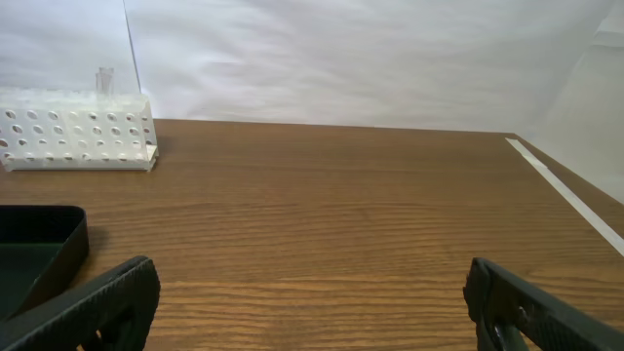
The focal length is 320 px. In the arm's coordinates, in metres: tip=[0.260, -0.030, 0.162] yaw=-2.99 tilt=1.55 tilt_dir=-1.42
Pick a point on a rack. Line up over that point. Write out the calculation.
Rack: pixel (77, 131)
Spot straight below the gripper: below the image
Error right in the image ≈ -0.302 m
Error up in the image ≈ 0.311 m
Image right, in the arm's axes = (cos(yaw), sin(yaw)) = (cos(-2.99), sin(-2.99)) = (-0.989, -0.151)
Image up, in the arm's axes = (-sin(yaw), cos(yaw)) = (0.151, -0.989)
Move = error right × image right + error up × image up = -0.302 × (-0.989, -0.151) + 0.311 × (0.151, -0.989) = (0.346, -0.262) m
Target = tip + move = (0.260, -0.030) + (0.346, -0.262) = (0.606, -0.292) m
Distance to move = √(0.346² + (-0.262)²) = 0.434 m
Lined up to begin with (within 0.02 m)? 0.434 ≥ 0.02, so no
